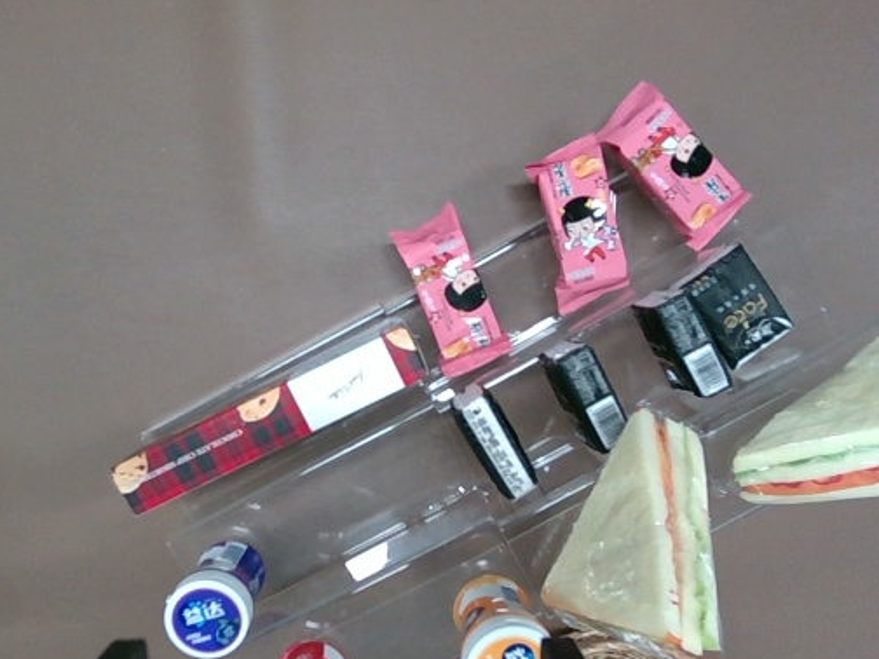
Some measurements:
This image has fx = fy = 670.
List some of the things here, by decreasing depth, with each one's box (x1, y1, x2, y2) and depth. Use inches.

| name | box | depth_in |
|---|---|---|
| pink snack packet | [389, 202, 511, 377] | 20.1 |
| pink snack packet | [527, 134, 630, 316] | 19.7 |
| pink snack packet | [596, 82, 750, 251] | 19.6 |
| red plaid cookie box | [112, 326, 427, 514] | 18.9 |
| small black box | [673, 244, 794, 370] | 18.1 |
| small black box | [452, 384, 537, 500] | 17.6 |
| small black box | [541, 342, 628, 453] | 17.4 |
| small black box | [631, 289, 732, 397] | 17.3 |
| wrapped sandwich | [542, 410, 720, 654] | 14.9 |

